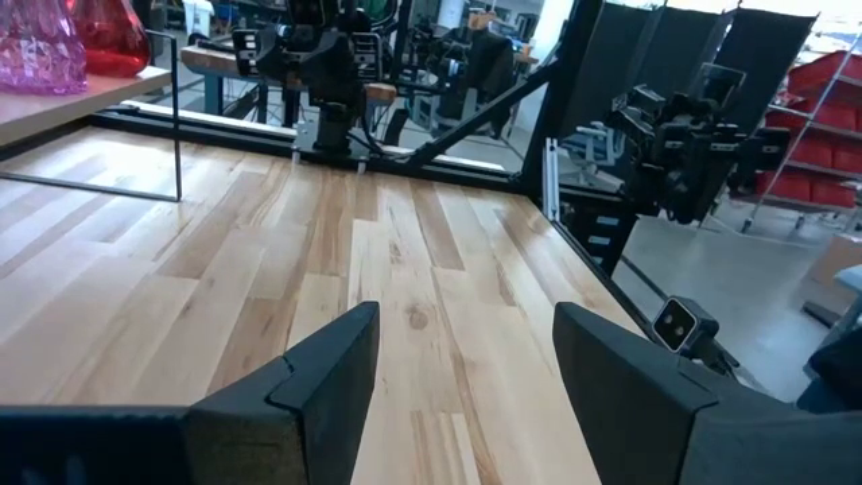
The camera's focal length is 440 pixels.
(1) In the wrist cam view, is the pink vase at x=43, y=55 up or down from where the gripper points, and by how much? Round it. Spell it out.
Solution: up eight centimetres
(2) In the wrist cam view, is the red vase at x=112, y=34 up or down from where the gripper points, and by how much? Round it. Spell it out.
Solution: up ten centimetres
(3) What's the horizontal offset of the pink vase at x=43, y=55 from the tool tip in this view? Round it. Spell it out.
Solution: left twenty-seven centimetres
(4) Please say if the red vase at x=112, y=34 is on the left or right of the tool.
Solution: left
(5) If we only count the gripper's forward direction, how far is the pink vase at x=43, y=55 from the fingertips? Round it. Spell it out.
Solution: twenty-one centimetres
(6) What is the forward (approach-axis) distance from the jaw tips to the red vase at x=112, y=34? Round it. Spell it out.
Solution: thirty-one centimetres
